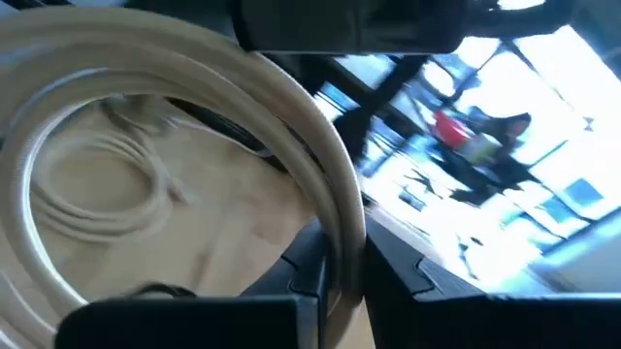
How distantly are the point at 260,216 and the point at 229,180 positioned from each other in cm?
7.6

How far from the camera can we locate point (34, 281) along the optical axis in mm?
108

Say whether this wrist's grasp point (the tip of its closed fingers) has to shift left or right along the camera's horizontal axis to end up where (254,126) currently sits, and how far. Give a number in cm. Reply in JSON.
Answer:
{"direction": "left", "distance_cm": 2.7}

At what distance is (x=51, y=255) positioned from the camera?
281 mm

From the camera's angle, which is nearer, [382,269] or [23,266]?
[382,269]

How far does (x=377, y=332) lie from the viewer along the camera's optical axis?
0.262 ft

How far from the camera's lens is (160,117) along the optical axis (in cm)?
47.2

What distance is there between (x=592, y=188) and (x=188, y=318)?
4.910 metres

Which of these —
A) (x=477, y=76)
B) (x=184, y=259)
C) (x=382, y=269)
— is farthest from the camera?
(x=477, y=76)

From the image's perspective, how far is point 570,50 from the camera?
3.079 meters

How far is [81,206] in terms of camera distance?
0.327 m

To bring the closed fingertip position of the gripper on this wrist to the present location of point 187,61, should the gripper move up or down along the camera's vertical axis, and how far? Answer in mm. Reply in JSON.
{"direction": "up", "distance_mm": 48}

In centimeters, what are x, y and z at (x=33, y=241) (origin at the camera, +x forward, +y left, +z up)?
(10.8, 9.9, -2.4)

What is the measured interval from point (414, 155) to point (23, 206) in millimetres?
3335

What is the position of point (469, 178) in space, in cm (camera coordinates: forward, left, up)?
(325.0, -156.9, -5.0)

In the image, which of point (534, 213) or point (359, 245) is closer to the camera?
point (359, 245)

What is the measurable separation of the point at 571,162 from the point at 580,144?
8.66 inches

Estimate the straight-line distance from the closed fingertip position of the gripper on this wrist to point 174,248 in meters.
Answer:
0.311

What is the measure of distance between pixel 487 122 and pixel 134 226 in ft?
9.440

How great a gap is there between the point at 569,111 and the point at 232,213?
160.49 inches

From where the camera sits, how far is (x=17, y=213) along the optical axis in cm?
10.4

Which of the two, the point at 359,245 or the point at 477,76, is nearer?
the point at 359,245

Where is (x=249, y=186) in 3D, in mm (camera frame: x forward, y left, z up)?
(515, 111, -21)

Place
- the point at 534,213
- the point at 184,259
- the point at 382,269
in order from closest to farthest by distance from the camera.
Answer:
the point at 382,269
the point at 184,259
the point at 534,213

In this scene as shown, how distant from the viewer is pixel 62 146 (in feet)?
1.176

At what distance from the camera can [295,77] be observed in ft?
2.934

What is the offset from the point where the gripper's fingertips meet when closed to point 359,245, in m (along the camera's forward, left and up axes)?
(-0.018, -0.001, -0.002)
